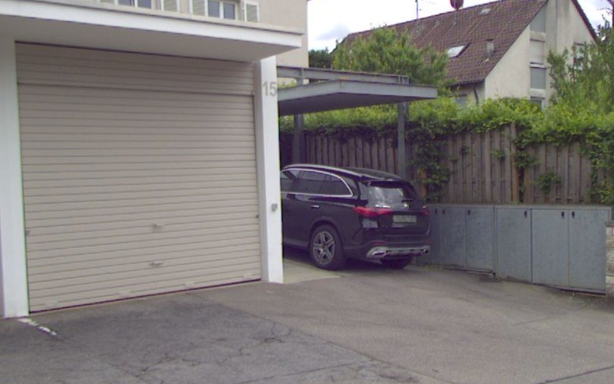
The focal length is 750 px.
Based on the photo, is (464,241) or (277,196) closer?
(277,196)

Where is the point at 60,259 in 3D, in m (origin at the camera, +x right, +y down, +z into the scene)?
(-2.93, 0.78, 8.84)

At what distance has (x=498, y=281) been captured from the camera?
12.2 m

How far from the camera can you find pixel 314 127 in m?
16.1

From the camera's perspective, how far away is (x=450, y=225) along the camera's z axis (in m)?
13.3

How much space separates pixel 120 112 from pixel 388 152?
659cm

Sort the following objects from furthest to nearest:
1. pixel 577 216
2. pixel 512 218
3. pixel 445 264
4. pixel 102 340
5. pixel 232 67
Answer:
pixel 445 264 > pixel 512 218 > pixel 577 216 > pixel 232 67 > pixel 102 340

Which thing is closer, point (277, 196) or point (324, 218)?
point (277, 196)

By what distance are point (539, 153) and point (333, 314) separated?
582 centimetres

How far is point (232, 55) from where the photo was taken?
10455 millimetres

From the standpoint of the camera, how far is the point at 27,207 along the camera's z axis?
8602 millimetres

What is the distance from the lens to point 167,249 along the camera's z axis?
9.81 metres

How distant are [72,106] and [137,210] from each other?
1.49 metres

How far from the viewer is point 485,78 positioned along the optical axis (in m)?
35.2

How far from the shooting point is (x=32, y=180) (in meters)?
8.64

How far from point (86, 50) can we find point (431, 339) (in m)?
5.20

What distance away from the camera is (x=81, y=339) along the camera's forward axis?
7174 millimetres

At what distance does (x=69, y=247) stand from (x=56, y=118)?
4.89ft

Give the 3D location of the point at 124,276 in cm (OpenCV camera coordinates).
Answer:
(-231, 103, 938)

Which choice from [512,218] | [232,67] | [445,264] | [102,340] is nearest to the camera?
[102,340]

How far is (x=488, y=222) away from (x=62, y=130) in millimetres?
7207

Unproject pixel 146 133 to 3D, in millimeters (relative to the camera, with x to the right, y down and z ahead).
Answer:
(-2063, -724, 9634)

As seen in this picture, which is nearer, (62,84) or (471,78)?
(62,84)
